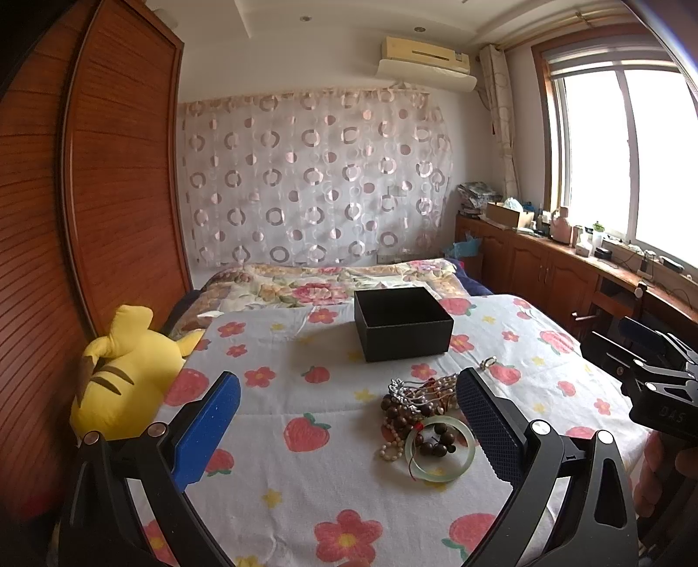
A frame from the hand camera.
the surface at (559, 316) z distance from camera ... 1.2 meters
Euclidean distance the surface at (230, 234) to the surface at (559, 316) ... 2.5 meters
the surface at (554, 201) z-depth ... 1.5 meters
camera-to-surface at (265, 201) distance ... 2.0 meters
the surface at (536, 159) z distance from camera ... 1.6 meters
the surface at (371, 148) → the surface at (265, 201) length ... 1.0 meters
